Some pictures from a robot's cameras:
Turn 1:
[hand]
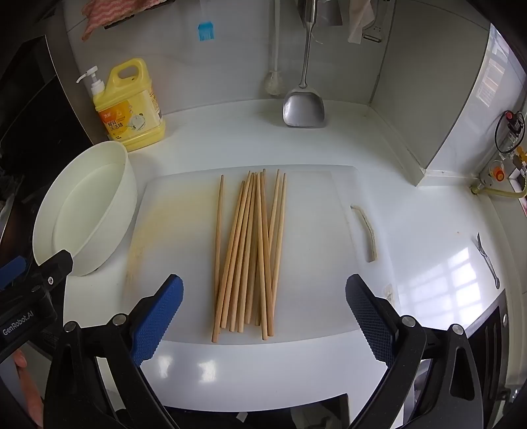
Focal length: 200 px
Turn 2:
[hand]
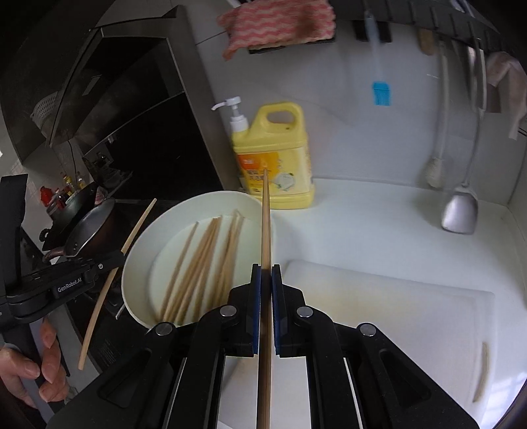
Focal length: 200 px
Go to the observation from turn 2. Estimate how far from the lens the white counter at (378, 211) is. 37.2 cm
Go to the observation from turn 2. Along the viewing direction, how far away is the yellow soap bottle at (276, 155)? 34.3 cm
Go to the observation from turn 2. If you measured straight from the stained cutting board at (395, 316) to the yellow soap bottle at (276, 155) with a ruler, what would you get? 32.0 cm
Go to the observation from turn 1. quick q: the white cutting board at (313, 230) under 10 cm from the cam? no
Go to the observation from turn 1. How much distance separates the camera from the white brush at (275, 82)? 37.9 cm
